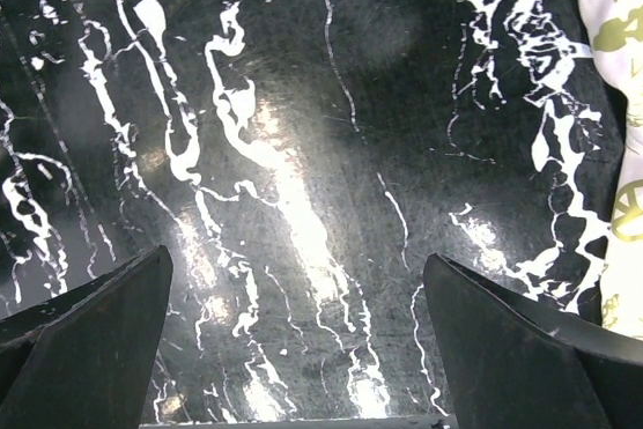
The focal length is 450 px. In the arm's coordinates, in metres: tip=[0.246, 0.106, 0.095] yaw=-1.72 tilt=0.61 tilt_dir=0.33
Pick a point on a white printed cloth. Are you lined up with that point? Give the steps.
White printed cloth: at (635, 97)
Spot straight below the gripper: (347, 191)
Error right in the image ≈ 0.104 m
Error up in the image ≈ 0.051 m
Image right, in the arm's axes = (cos(yaw), sin(yaw)) = (cos(-1.72), sin(-1.72)) = (-0.149, -0.989)
Image up, in the arm's axes = (-sin(yaw), cos(yaw)) = (0.989, -0.149)
Move = error right · image right + error up · image up = 0.104 · (-0.149, -0.989) + 0.051 · (0.989, -0.149) = (0.035, -0.110) m
New position = tip + move = (0.246, 0.106) + (0.035, -0.110) = (0.281, -0.004) m
Distance to move = √(0.035² + (-0.110)²) = 0.115 m
Lined up (within 0.02 m)? 0.115 ≥ 0.02, so no
